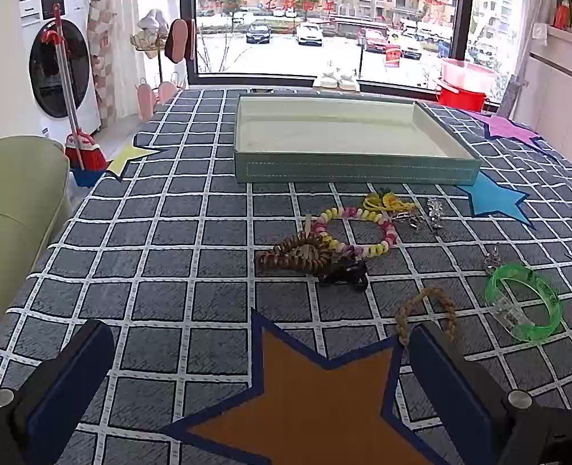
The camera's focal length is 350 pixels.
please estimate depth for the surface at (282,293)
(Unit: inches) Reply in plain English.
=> The surface at (282,293) lies at roughly 9.7 in from the camera.
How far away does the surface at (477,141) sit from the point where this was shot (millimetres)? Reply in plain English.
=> From the viewpoint of this photo, the surface at (477,141) is 501 mm away.
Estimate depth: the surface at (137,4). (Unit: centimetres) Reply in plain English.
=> The camera is separated from the surface at (137,4) by 157.7 cm.
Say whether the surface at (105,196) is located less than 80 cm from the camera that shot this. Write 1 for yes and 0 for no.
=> 1
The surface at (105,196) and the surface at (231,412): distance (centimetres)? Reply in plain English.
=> Going straight from the surface at (105,196) to the surface at (231,412) covers 26.2 cm.
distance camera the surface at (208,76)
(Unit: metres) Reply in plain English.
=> The range from the camera to the surface at (208,76) is 2.074 m.
